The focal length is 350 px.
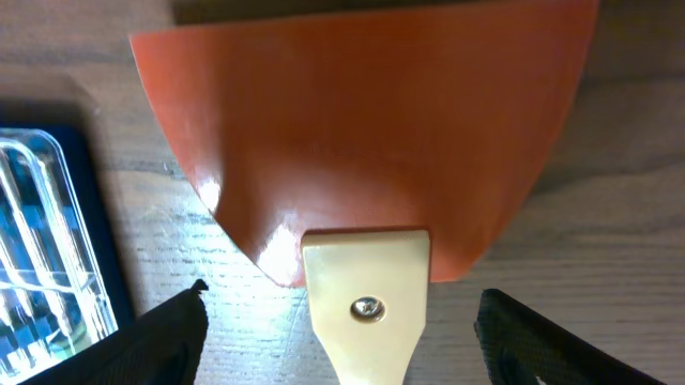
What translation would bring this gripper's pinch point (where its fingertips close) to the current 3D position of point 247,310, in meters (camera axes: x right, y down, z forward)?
(-0.033, 0.009, 0.032)

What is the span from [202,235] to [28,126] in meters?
0.058

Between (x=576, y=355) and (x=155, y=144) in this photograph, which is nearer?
(x=576, y=355)

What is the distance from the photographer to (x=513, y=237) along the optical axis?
110mm

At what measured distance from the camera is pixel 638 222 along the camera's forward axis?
0.106 meters

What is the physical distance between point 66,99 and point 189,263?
61mm

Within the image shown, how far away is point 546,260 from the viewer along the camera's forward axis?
11.3 cm

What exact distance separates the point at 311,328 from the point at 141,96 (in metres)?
0.096

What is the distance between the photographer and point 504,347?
7.8 cm

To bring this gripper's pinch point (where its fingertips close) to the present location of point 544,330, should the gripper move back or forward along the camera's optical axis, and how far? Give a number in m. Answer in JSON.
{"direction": "back", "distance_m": 0.025}

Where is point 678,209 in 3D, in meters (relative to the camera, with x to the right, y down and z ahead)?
(0.102, 0.005, 0.103)

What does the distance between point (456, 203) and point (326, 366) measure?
91mm

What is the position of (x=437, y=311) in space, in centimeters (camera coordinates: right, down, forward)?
(3.5, 4.3, 12.3)

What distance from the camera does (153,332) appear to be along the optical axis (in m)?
0.071

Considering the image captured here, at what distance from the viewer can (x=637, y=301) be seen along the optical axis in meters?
0.118

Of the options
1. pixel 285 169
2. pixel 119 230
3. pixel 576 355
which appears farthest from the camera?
pixel 119 230

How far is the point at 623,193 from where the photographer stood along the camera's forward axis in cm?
10.2

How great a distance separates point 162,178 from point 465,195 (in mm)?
87

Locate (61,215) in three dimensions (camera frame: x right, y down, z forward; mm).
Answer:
(-84, 7, 104)

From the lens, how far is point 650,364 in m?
0.130

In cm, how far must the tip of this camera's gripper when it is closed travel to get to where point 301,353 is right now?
5.1

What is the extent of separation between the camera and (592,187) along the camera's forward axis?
0.102 m

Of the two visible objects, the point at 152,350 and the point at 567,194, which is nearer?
the point at 152,350

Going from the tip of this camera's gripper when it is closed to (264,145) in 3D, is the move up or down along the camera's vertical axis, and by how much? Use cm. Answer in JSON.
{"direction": "up", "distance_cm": 4.5}

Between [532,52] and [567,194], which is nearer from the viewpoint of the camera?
[532,52]

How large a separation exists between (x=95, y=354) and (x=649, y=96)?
0.454 ft

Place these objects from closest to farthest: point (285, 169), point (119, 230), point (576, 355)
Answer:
point (576, 355), point (285, 169), point (119, 230)
